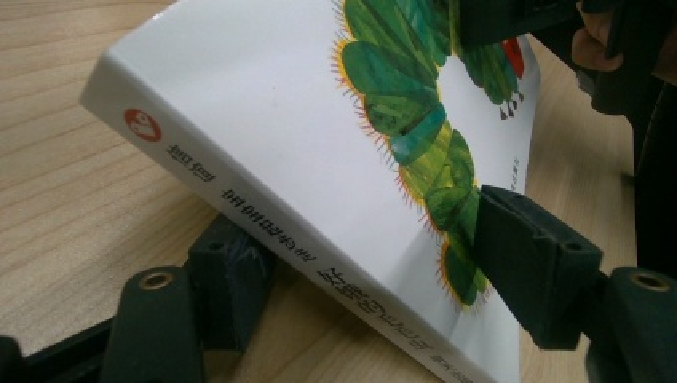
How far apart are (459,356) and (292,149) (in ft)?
0.219

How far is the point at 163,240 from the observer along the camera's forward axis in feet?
0.317

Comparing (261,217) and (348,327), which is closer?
(261,217)

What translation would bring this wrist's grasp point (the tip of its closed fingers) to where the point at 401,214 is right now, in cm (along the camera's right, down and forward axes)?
(0.5, -0.2, -3.0)

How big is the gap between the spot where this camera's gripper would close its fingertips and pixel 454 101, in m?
0.047

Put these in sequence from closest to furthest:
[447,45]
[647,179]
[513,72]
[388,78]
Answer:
1. [388,78]
2. [447,45]
3. [513,72]
4. [647,179]

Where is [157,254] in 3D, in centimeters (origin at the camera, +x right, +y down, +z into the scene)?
(-5.0, 1.7, 9.4)

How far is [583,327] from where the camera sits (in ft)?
0.217

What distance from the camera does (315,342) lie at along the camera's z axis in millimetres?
101

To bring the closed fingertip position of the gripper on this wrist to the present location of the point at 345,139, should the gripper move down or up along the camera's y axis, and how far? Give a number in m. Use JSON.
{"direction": "up", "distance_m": 0.019}

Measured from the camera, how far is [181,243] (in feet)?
0.322

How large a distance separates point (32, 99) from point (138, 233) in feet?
0.173

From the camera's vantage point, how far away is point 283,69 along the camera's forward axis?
0.230ft

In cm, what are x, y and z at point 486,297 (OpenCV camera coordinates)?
(4.2, 3.0, 9.9)

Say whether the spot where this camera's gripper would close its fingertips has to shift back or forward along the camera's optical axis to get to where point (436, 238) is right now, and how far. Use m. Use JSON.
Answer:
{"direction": "back", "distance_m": 0.023}

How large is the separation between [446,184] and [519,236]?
27 millimetres

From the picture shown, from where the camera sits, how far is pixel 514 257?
0.078 metres

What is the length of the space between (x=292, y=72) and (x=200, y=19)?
0.063 ft

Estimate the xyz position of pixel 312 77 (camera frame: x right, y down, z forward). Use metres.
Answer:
(-0.006, -0.025, 0.074)

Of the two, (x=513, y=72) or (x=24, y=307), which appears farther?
(x=513, y=72)

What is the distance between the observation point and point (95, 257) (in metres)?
0.087

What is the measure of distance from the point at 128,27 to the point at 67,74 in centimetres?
3.4

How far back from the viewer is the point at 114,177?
3.93 inches

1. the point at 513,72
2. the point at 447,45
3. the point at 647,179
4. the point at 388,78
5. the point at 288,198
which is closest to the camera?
the point at 288,198

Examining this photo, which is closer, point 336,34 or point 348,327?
point 336,34

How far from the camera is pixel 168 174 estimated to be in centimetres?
10.8

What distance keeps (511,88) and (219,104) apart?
0.160m
